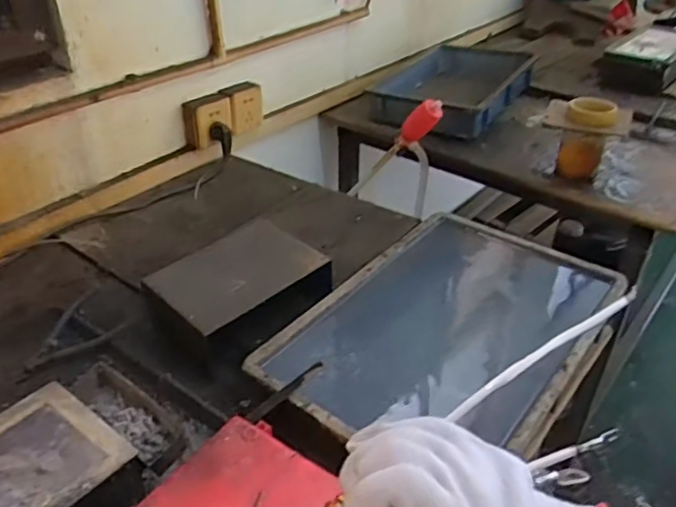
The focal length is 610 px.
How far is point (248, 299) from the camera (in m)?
0.759
